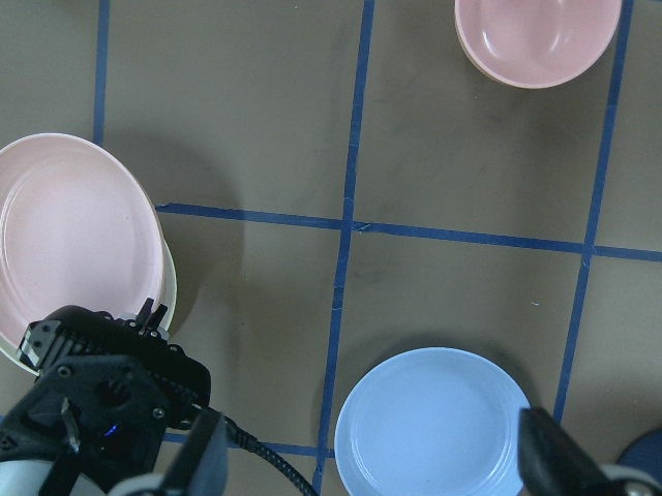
1. Does the pink plate at (530, 43) appear on the left or right relative to the tool tip?
Right.
2. Along the approach vector, what's the offset from the TCP to the pink plate at (530, 43)?
0.303 m.
3. Robot, how far up or down in your own frame do you need to shift to line up with the pink plate at (530, 43)?
0.212 m up.
